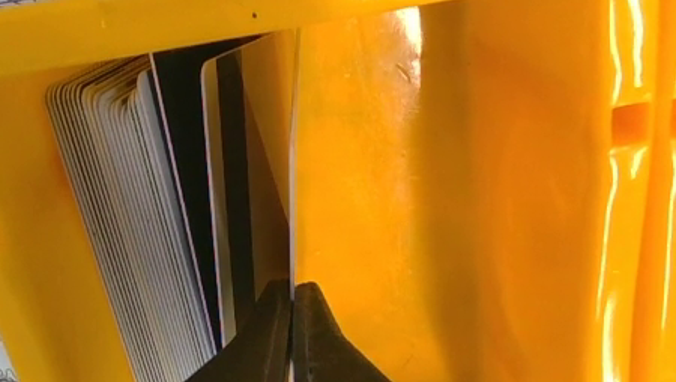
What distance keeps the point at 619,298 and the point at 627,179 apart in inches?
0.99

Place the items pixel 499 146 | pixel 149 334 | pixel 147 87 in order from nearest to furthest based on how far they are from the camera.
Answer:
1. pixel 147 87
2. pixel 149 334
3. pixel 499 146

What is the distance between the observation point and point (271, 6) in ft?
0.32

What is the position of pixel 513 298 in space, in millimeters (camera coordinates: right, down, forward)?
(49, 30, 183)

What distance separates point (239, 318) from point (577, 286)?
0.07 m

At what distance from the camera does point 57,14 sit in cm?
9.5

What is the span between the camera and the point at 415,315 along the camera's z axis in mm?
213

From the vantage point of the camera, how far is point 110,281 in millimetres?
138

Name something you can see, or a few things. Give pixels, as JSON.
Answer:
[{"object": "upright card", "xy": [272, 139]}]

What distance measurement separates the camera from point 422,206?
19.9 cm

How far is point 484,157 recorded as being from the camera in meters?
0.19

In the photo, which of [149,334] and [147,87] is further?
[149,334]

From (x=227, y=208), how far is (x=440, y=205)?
8.5cm

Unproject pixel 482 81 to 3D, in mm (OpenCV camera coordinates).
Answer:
(39, -29, 177)

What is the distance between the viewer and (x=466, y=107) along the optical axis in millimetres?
188

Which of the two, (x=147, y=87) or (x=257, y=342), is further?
(x=147, y=87)

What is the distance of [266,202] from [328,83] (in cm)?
4.6

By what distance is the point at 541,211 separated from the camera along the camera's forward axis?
0.15 meters
